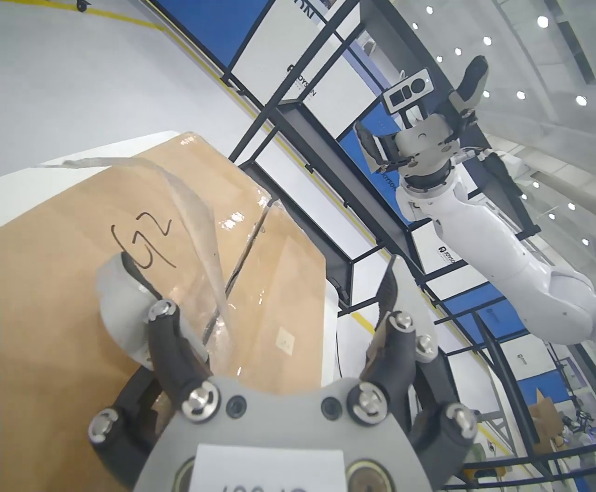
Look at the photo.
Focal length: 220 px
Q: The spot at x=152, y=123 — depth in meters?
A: About 1.41 m.
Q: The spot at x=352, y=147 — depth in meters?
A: About 2.59 m.
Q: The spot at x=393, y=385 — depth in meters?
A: About 0.06 m.
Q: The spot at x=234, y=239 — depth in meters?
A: About 0.22 m.
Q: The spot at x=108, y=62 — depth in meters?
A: About 1.39 m.
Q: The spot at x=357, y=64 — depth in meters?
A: About 2.15 m.
